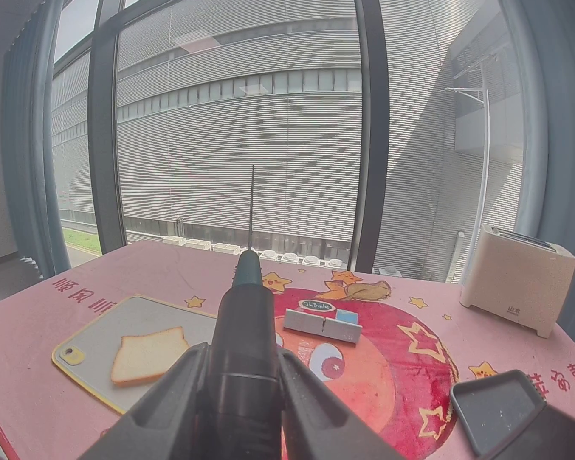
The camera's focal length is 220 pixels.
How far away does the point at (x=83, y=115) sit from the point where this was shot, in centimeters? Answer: about 104.6 centimeters
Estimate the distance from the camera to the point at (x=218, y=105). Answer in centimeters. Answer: about 90.5 centimeters
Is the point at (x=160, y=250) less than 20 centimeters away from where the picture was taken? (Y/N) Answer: N
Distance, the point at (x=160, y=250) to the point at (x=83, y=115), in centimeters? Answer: about 144.8 centimeters
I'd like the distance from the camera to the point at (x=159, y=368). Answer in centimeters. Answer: about 20.0 centimeters
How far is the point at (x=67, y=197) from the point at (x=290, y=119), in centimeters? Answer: about 193.4 centimeters
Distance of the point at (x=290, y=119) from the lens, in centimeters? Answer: about 86.8 centimeters
